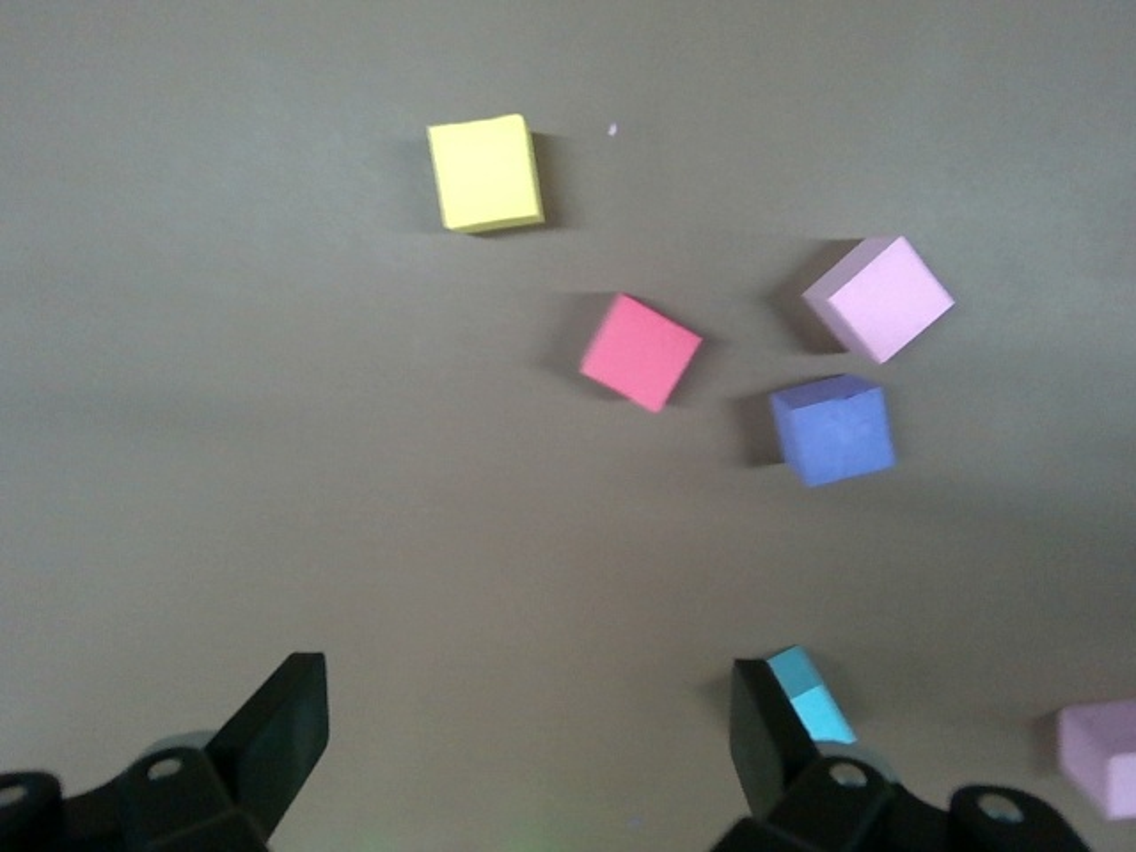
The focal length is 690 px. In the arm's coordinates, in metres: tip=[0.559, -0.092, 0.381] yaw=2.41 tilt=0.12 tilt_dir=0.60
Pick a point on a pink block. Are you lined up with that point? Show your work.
Pink block: at (641, 354)
Spot straight below the gripper: (575, 410)
Gap right in the picture ≈ 0.048 m
Gap up in the picture ≈ 0.050 m
Picture right, in the arm's axes = (cos(yaw), sin(yaw)) = (cos(2.41), sin(2.41)) = (-0.744, 0.668)
Picture up, in the arm's axes = (-sin(yaw), cos(yaw)) = (-0.668, -0.744)
Move = gap right · picture right + gap up · picture up = 0.048 · (-0.744, 0.668) + 0.050 · (-0.668, -0.744) = (-0.069, -0.005) m
New position = tip + move = (0.559, -0.092) + (-0.069, -0.005) = (0.490, -0.097) m
Distance to move = √((-0.069)² + (-0.005)²) = 0.069 m
Lined up (within 0.02 m)? 0.069 ≥ 0.02, so no
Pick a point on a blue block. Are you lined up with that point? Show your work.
Blue block: at (835, 430)
Spot straight below the gripper: (575, 410)
Gap right in the picture ≈ 0.183 m
Gap up in the picture ≈ -0.005 m
Picture right, in the arm's axes = (cos(yaw), sin(yaw)) = (cos(2.41), sin(2.41)) = (-0.744, 0.668)
Picture up, in the arm's axes = (-sin(yaw), cos(yaw)) = (-0.668, -0.744)
Move = gap right · picture right + gap up · picture up = 0.183 · (-0.744, 0.668) + (-0.005) · (-0.668, -0.744) = (-0.133, 0.126) m
New position = tip + move = (0.559, -0.092) + (-0.133, 0.126) = (0.426, 0.034) m
Distance to move = √((-0.133)² + 0.126²) = 0.183 m
Lined up (within 0.02 m)? 0.183 ≥ 0.02, so no
